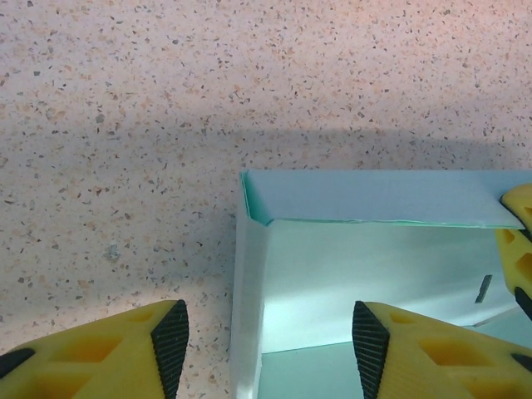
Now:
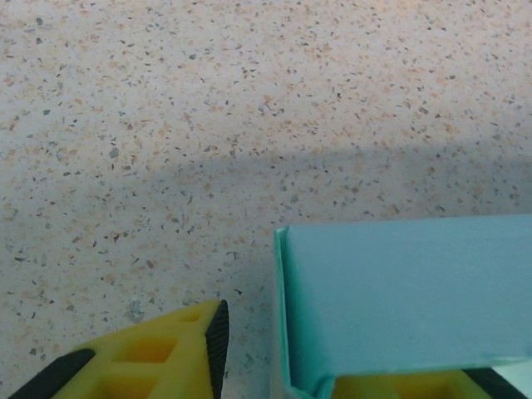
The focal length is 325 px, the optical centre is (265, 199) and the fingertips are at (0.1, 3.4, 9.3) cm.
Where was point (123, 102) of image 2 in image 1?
[110, 74]
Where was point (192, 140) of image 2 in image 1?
[170, 116]
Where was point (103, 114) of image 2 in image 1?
[91, 82]
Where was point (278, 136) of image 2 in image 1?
[243, 121]
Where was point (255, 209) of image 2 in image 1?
[219, 179]
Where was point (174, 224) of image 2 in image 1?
[150, 184]
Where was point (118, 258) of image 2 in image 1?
[100, 208]
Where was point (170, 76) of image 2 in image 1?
[154, 56]
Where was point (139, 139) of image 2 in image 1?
[123, 109]
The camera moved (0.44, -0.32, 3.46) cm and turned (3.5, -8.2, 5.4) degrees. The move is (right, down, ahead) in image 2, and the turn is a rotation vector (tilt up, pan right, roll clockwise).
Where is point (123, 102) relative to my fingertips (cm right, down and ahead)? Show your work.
Same point in image 1: (110, 74)
Lens distortion: small
Corrected for the turn = (110, 74) rotated by (-3.5, 8.2, -5.4) degrees = (157, 114)
Parallax in x = 157 - 123 = 34 px
Pixels from centre = 157 - 265 = -108 px
Depth = (focal length * move right - pixels from centre * move ahead) / parallax = (325 * 0.44 - (-108) * 3.46) / 34 = (143 - (-373.68)) / 34 = 516.68 / 34 = 15.2 cm
Right of the camera = (x - centre x) * depth / focal length = (123 - 265) * 15.2 / 325 = -6.6 cm
Down from the camera = (y - centre y) * depth / focal length = (102 - 199) * 15.2 / 325 = -4.5 cm
Offset = (right, down, depth) - fingertips = (-6.6, -4.5, 15.2) - (0.1, 3.4, 9.3) = (-6.7, -7.9, 5.9) cm
Would the fingertips close on that exact spot? no
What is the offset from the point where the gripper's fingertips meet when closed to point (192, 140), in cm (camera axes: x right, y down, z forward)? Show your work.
Same point in image 1: (170, 116)
Lens distortion: small
Corrected for the turn = (170, 116) rotated by (-3.5, 8.2, -5.4) degrees = (214, 146)
Parallax in x = 214 - 192 = 22 px
Pixels from centre = 214 - 265 = -51 px
Depth = (focal length * move right - pixels from centre * move ahead) / parallax = (325 * 0.44 - (-51) * 3.46) / 22 = (143 - (-176.46)) / 22 = 319.46 / 22 = 14.5 cm
Right of the camera = (x - centre x) * depth / focal length = (192 - 265) * 14.5 / 325 = -3.3 cm
Down from the camera = (y - centre y) * depth / focal length = (140 - 199) * 14.5 / 325 = -2.6 cm
Offset = (right, down, depth) - fingertips = (-3.3, -2.6, 14.5) - (0.1, 3.4, 9.3) = (-3.4, -6.0, 5.2) cm
Would the fingertips close on that exact spot? no
